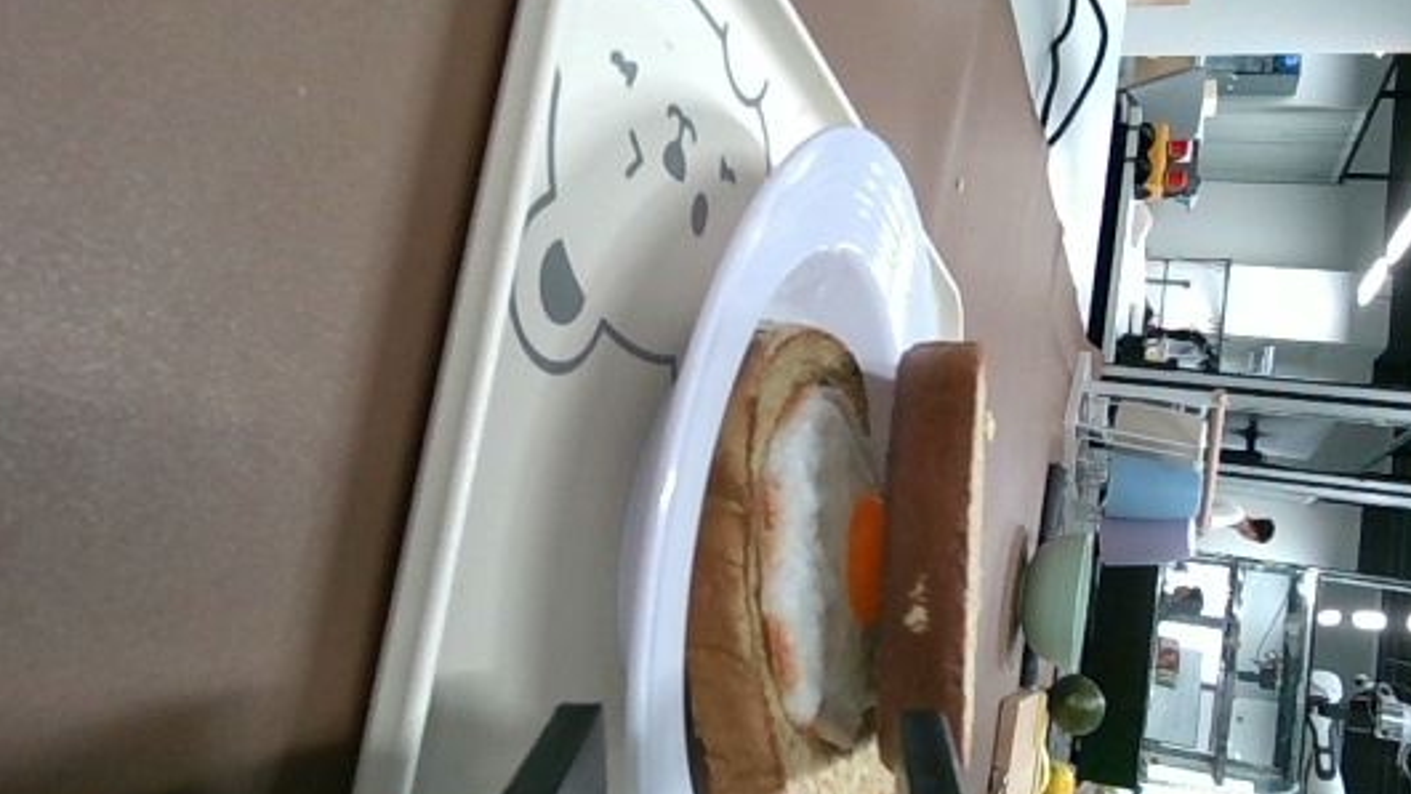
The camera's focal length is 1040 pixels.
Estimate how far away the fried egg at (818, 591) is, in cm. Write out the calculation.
Real size ≈ 8.4 cm
Endpoints: (815, 733), (823, 387)
Apparent size = √((823 − 815)² + (733 − 387)²) = 346 px
Distance = focal length × real size ÷ apparent size = 1040 × 8.4 ÷ 346 = 25.2 cm
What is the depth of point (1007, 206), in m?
0.705
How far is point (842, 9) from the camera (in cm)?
34.9
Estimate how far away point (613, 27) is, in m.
0.212
